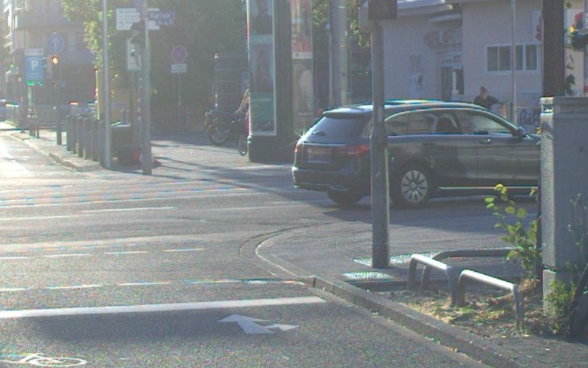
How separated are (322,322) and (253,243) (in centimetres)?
905

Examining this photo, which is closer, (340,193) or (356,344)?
(356,344)

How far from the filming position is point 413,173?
32854 mm

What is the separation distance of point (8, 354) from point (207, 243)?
1150 centimetres

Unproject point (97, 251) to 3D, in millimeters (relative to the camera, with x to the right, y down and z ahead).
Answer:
(-2067, 698, 25418)

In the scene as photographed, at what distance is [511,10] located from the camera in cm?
5812

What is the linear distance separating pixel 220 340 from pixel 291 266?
7379 millimetres

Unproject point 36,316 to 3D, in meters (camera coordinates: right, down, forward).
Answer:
(-1.89, 0.96, 17.75)

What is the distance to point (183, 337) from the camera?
53.2 ft

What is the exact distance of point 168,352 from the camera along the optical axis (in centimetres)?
1523

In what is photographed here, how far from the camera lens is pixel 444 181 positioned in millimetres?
33137

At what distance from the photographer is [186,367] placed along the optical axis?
566 inches

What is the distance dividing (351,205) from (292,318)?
636 inches

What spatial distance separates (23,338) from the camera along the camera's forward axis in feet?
52.6

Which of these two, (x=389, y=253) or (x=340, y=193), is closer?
(x=389, y=253)

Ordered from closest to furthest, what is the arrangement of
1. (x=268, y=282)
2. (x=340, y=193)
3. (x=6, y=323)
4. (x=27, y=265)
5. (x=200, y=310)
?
(x=6, y=323)
(x=200, y=310)
(x=268, y=282)
(x=27, y=265)
(x=340, y=193)

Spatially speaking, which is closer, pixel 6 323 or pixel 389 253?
pixel 6 323

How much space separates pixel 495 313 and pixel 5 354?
394cm

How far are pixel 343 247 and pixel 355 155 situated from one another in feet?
23.4

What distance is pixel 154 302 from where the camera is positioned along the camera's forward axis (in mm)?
19135

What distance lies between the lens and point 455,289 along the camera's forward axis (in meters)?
19.2

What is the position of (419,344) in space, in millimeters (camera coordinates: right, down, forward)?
(824, 1043, 15854)

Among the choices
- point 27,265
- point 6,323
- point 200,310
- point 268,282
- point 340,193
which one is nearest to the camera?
point 6,323
